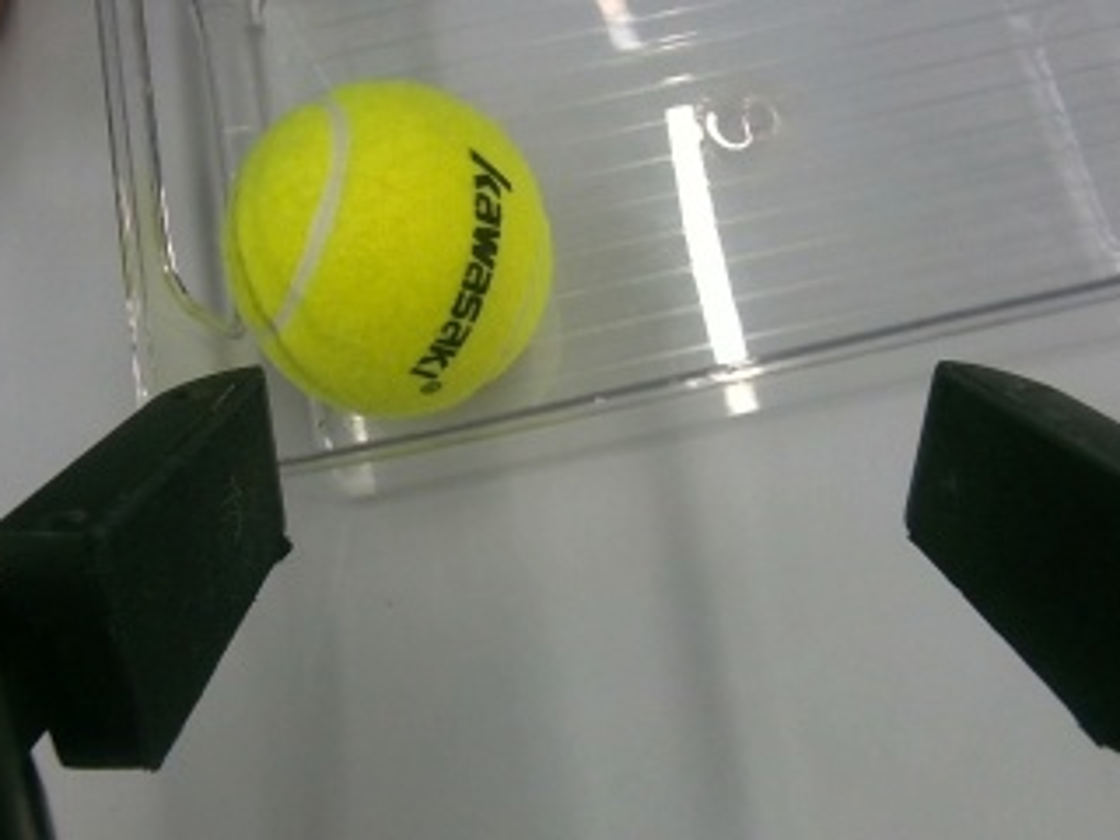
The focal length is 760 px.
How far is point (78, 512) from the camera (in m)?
0.065
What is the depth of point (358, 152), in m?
0.133
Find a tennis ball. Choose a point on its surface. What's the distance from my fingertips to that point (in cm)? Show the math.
Where the fingertips would meet: pixel (601, 463), depth ≈ 11.2 cm
Tennis ball: pixel (386, 225), depth ≈ 13.2 cm
Ahead = object depth - fingertip depth = 13.2 - 11.2 = 2.0 cm
Right of the fingertips ≈ -3.6 cm
Down from the fingertips ≈ -4.0 cm
Total distance = sqrt(ahead^2 + right^2 + down^2) = sqrt(2.0^2 + (-3.6)^2 + (-4.0)^2) = 5.7 cm
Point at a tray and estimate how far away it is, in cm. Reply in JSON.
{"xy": [855, 180], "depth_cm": 20.1}
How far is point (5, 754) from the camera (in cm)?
5.1
